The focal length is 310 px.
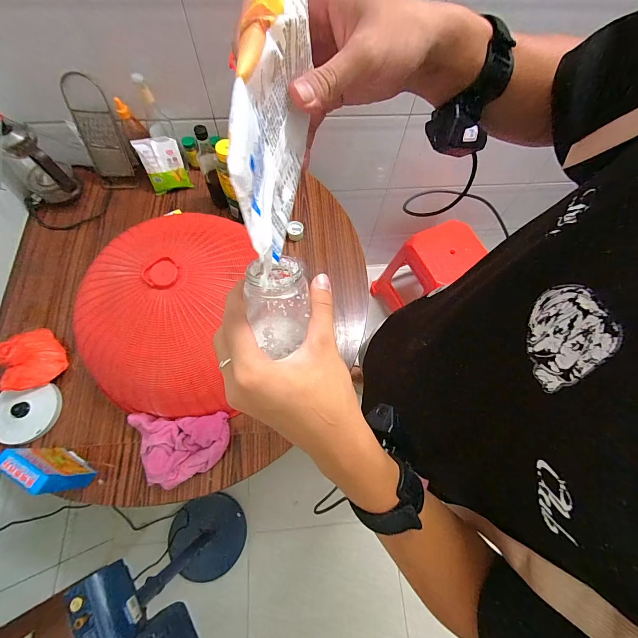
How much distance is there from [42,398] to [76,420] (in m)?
0.10

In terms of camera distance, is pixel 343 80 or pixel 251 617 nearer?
pixel 343 80

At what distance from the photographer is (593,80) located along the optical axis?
0.936 feet

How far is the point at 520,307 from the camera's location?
0.44m

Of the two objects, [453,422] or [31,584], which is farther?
[31,584]

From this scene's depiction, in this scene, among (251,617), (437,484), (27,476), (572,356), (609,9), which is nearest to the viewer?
(572,356)

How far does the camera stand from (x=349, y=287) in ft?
3.25

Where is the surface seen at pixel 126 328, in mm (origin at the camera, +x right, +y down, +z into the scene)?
(-397, 19, 650)

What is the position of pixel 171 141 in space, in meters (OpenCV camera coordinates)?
(-0.455, -0.547, 0.967)

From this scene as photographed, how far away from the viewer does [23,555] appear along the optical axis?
0.93 metres

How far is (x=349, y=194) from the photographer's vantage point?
4.624 feet

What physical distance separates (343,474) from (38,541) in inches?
50.30

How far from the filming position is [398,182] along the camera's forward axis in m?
1.35

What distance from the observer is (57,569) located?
1026 mm

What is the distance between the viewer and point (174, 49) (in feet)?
2.74

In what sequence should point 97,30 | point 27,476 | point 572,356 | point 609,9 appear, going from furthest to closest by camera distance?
point 609,9 > point 97,30 > point 27,476 > point 572,356

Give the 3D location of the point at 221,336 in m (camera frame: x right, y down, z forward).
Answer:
(-0.081, 0.015, 0.262)

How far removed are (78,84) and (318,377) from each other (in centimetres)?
113.9

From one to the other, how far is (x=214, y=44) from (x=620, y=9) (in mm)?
1124

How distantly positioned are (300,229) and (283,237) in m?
0.80

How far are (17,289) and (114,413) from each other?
0.52m

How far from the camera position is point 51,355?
79.3 cm

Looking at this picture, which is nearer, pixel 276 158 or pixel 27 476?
pixel 276 158
